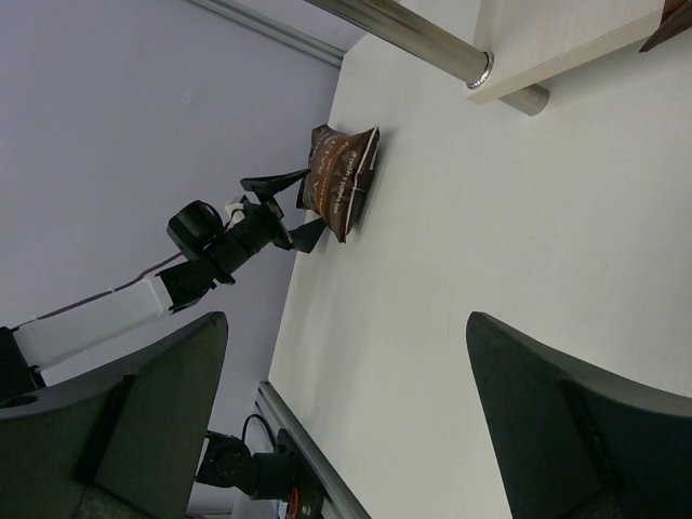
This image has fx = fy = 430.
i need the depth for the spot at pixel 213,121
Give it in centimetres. About 83.7 centimetres from the camera.
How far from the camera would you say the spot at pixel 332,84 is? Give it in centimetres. 92.7 centimetres.
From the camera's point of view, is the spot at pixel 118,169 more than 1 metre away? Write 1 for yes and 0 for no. 0
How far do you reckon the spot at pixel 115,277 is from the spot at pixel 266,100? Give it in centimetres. Straight line: 46.1 centimetres.
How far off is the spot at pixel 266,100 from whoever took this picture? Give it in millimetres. 874 millimetres, roughly.
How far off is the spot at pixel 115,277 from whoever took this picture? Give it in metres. 0.789 metres, roughly.
